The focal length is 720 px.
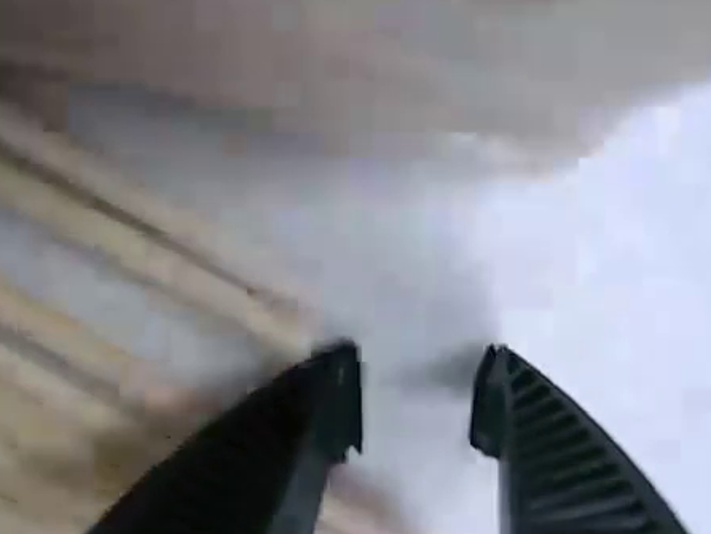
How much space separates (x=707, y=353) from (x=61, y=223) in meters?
0.120

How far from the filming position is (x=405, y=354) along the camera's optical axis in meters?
0.130

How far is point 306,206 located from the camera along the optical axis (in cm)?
12.3

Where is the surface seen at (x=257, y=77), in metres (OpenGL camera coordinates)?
(-0.016, 0.031, -0.119)

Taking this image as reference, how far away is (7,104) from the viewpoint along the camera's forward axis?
111mm

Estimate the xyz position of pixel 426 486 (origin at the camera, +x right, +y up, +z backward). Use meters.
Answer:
(0.013, -0.042, -0.135)

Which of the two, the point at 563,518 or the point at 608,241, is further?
the point at 608,241

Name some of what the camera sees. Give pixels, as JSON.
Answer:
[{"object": "basket wall", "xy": [343, 16]}]

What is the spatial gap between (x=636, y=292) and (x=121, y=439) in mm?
96

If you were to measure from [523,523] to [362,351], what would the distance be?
0.158 feet

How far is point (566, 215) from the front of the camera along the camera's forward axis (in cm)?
13.1

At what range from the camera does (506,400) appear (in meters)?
0.111

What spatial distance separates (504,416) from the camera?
0.108 metres

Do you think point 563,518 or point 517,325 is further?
point 517,325

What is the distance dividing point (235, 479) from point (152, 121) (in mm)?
58

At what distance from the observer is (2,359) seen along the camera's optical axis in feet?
0.377

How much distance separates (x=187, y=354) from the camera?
12.1cm
